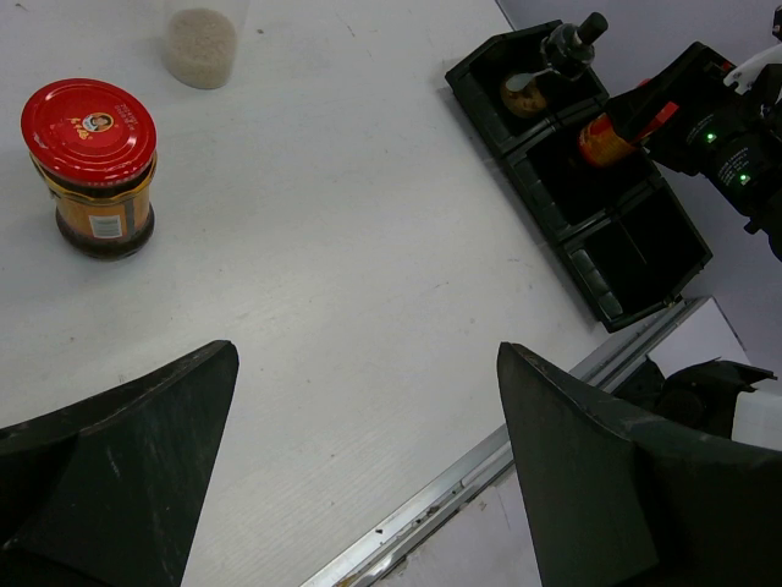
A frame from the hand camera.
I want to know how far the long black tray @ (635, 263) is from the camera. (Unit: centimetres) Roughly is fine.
64
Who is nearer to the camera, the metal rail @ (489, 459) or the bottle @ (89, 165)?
bottle
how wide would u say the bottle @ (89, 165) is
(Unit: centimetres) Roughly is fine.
7
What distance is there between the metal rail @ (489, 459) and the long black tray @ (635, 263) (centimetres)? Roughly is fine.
36
